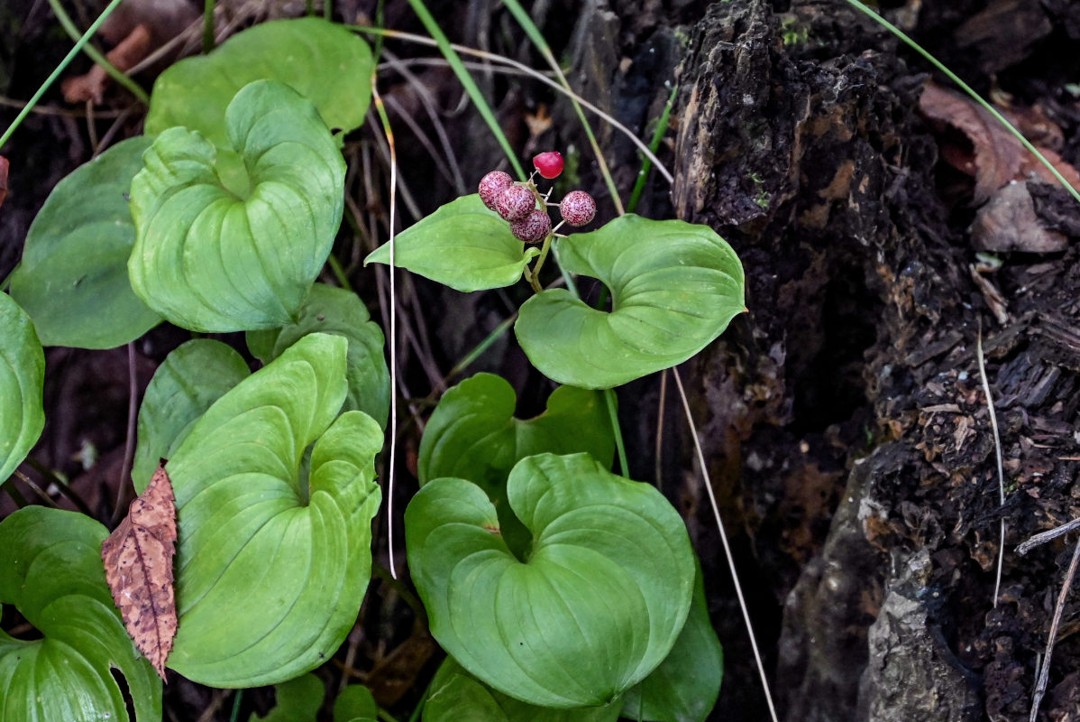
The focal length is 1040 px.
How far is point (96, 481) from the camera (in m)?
0.271
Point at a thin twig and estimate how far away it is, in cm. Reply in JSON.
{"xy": [393, 328], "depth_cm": 21.3}
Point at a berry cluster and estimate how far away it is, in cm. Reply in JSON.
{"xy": [530, 197], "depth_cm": 19.2}
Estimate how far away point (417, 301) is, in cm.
28.1
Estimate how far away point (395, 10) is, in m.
0.308
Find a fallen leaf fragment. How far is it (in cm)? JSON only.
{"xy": [147, 569], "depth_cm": 19.2}
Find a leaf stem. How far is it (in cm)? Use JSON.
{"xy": [617, 430], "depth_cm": 22.2}
